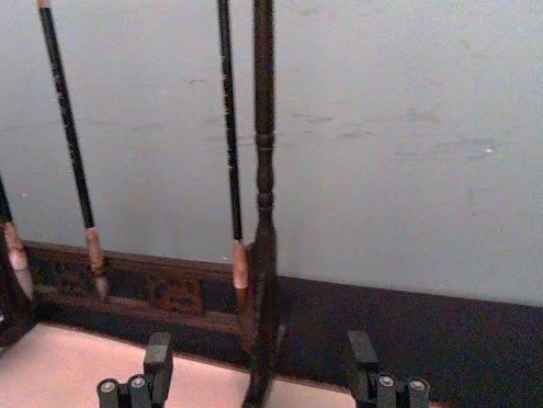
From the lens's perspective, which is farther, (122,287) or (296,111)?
(296,111)

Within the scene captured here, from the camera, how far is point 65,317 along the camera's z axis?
1.415 feet

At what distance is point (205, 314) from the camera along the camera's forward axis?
13.44 inches

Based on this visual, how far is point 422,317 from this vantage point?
42.3cm

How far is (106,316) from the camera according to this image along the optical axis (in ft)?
1.409

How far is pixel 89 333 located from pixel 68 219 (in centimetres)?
20.8

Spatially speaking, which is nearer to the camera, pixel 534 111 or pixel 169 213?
pixel 534 111

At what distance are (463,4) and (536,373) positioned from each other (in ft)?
0.989

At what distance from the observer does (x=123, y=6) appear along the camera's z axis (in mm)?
425

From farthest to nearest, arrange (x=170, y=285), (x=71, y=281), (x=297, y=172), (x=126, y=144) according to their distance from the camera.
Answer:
(x=126, y=144)
(x=297, y=172)
(x=71, y=281)
(x=170, y=285)

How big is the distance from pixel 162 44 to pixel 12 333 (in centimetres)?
32.0

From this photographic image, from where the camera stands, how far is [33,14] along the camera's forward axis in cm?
45.5

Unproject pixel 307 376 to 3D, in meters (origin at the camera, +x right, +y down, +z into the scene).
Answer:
(0.030, 0.144, 0.359)

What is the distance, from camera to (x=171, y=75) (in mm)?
443

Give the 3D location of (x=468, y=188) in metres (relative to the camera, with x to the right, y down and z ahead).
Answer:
(0.183, -0.015, 0.416)

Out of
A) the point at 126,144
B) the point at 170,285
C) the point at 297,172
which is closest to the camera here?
the point at 170,285

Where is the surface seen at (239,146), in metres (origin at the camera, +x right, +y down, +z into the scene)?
(-0.034, -0.061, 0.456)

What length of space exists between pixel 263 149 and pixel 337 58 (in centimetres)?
17.1

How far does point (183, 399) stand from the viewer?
1.105 ft

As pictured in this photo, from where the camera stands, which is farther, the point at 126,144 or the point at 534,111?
the point at 126,144

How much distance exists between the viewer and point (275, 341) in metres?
0.349

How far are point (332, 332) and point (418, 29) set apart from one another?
278 millimetres

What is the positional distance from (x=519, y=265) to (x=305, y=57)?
0.288 m
